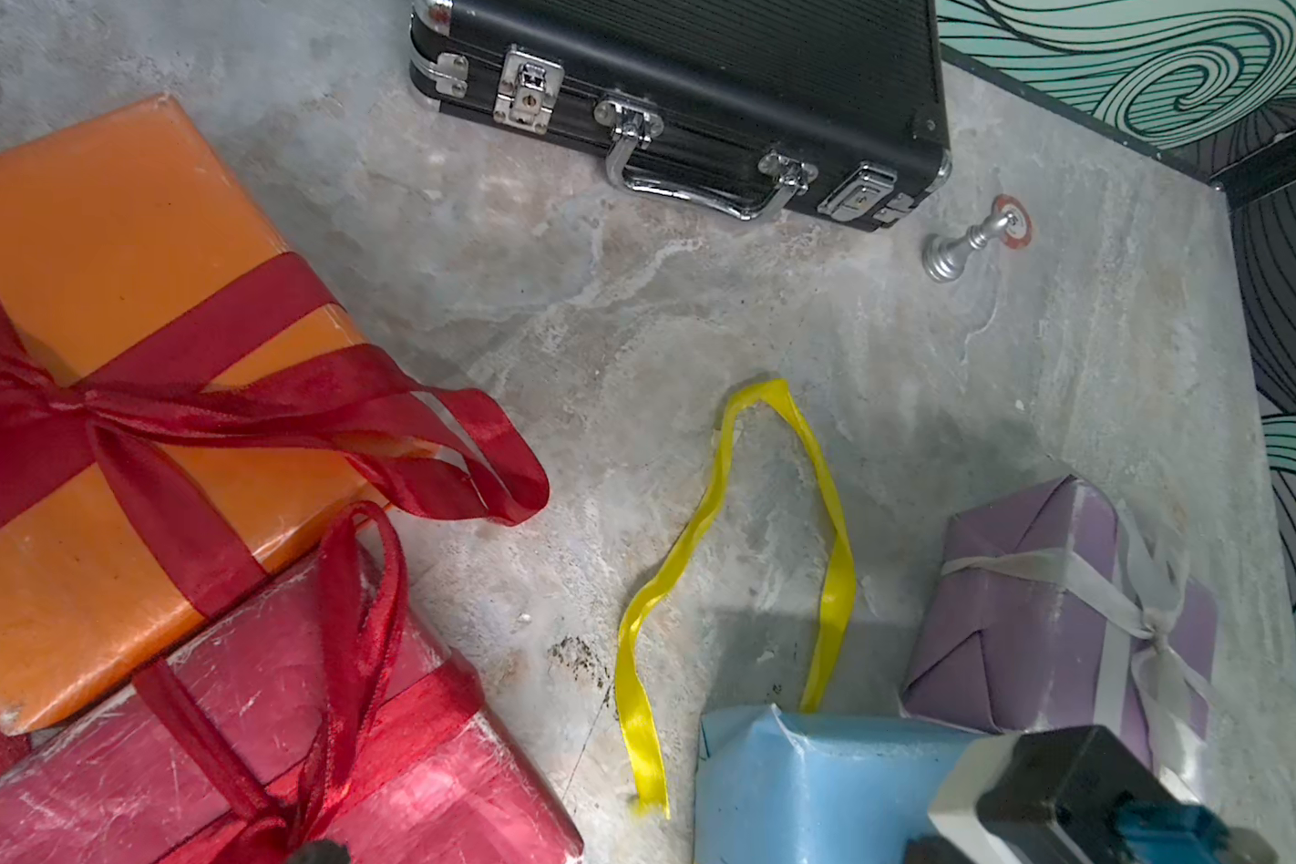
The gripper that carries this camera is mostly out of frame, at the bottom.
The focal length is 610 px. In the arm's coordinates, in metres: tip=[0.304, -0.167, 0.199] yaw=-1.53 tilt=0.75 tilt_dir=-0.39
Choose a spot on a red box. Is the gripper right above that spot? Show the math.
Red box: at (462, 839)
Spot straight below the gripper: (493, 747)
Offset right in the picture: about -0.009 m
Offset up in the picture: about -0.027 m
Picture right, in the arm's axes = (cos(yaw), sin(yaw)) = (cos(-1.53), sin(-1.53)) = (0.041, -0.999)
Picture up, in the arm's axes = (-sin(yaw), cos(yaw)) = (0.999, 0.041)
Move = offset right * picture right + offset up * picture up = -0.009 * (0.041, -0.999) + (-0.027) * (0.999, 0.041) = (-0.027, 0.008) m
Target = tip + move = (0.304, -0.167) + (-0.027, 0.008) = (0.277, -0.159) m
Length of the move = sqrt((-0.027)^2 + 0.008^2) = 0.028 m
Lined up (within 0.02 m)? 0.028 >= 0.02, so no
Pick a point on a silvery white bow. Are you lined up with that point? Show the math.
Silvery white bow: at (1136, 597)
Spot straight below the gripper: (493, 747)
Offset right in the picture: about 0.342 m
Offset up in the picture: about 0.053 m
Picture right, in the arm's axes = (cos(yaw), sin(yaw)) = (cos(-1.53), sin(-1.53)) = (0.041, -0.999)
Picture up, in the arm's axes = (-sin(yaw), cos(yaw)) = (0.999, 0.041)
Move = offset right * picture right + offset up * picture up = 0.342 * (0.041, -0.999) + 0.053 * (0.999, 0.041) = (0.067, -0.339) m
Target = tip + move = (0.304, -0.167) + (0.067, -0.339) = (0.371, -0.506) m
Length of the move = sqrt(0.067^2 + (-0.339)^2) = 0.346 m
Lined up (within 0.02 m)? 0.346 >= 0.02, so no
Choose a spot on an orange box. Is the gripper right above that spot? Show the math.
Orange box: at (103, 221)
Spot straight below the gripper: (493, 747)
Offset right in the picture: about -0.123 m
Offset up in the picture: about 0.148 m
Picture right, in the arm's axes = (cos(yaw), sin(yaw)) = (cos(-1.53), sin(-1.53)) = (0.041, -0.999)
Picture up, in the arm's axes = (-sin(yaw), cos(yaw)) = (0.999, 0.041)
Move = offset right * picture right + offset up * picture up = -0.123 * (0.041, -0.999) + 0.148 * (0.999, 0.041) = (0.143, 0.129) m
Target = tip + move = (0.304, -0.167) + (0.143, 0.129) = (0.447, -0.038) m
Length of the move = sqrt(0.143^2 + 0.129^2) = 0.193 m
Lined up (within 0.02 m)? 0.193 >= 0.02, so no
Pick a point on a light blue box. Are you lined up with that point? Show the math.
Light blue box: at (814, 790)
Spot straight below the gripper: (493, 747)
Offset right in the picture: about 0.125 m
Offset up in the picture: about -0.022 m
Picture right, in the arm's axes = (cos(yaw), sin(yaw)) = (cos(-1.53), sin(-1.53)) = (0.041, -0.999)
Picture up, in the arm's axes = (-sin(yaw), cos(yaw)) = (0.999, 0.041)
Move = offset right * picture right + offset up * picture up = 0.125 * (0.041, -0.999) + (-0.022) * (0.999, 0.041) = (-0.017, -0.126) m
Target = tip + move = (0.304, -0.167) + (-0.017, -0.126) = (0.287, -0.293) m
Length of the move = sqrt((-0.017)^2 + (-0.126)^2) = 0.127 m
Lined up (within 0.02 m)? 0.127 >= 0.02, so no
